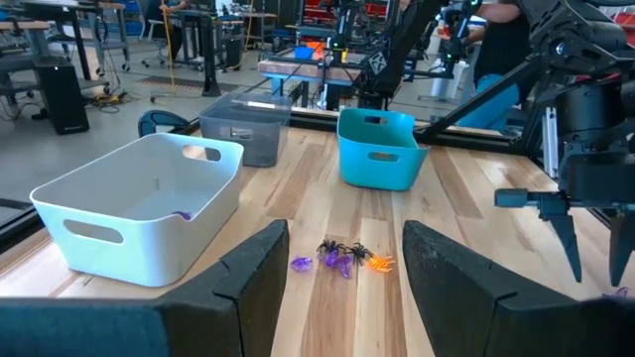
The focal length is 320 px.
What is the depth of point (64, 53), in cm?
355.6
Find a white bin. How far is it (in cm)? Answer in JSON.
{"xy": [153, 177], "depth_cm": 44.3}
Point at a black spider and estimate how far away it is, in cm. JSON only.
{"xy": [358, 251], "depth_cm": 37.2}
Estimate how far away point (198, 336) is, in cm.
4.3
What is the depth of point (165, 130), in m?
0.638
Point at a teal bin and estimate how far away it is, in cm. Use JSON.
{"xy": [382, 157], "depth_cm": 50.2}
